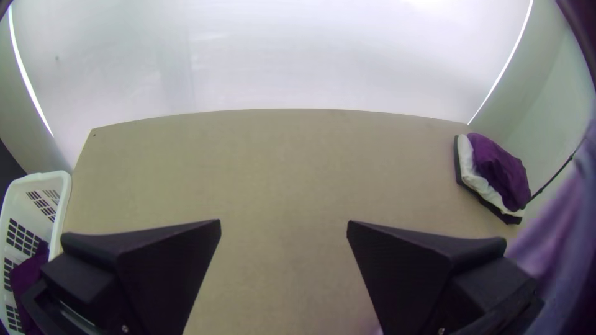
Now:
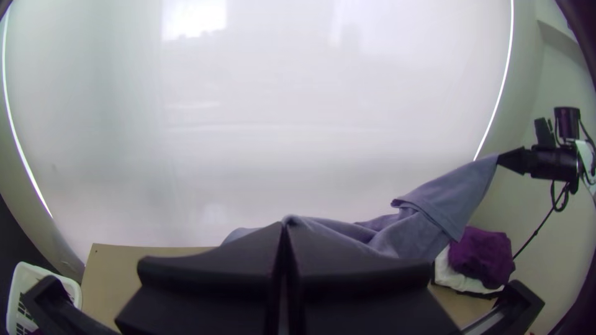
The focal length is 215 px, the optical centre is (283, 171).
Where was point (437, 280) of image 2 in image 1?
[465, 176]
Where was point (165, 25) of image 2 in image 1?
out of view
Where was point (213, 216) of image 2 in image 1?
[231, 89]
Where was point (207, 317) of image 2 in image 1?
on the gripper
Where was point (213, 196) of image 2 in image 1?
[234, 62]
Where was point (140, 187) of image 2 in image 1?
[153, 56]
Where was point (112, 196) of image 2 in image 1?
[120, 75]
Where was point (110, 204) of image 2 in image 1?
[116, 86]
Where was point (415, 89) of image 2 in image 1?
out of view
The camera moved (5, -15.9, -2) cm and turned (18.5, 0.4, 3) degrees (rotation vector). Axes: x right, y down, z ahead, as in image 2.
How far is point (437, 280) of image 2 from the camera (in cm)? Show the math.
In image 1: (465, 176)
Lens distortion: too large to triangulate
Depth ≈ 36.7 cm
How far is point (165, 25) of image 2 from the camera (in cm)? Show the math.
In image 1: out of view, so can't triangulate
Depth ≈ 28.3 cm
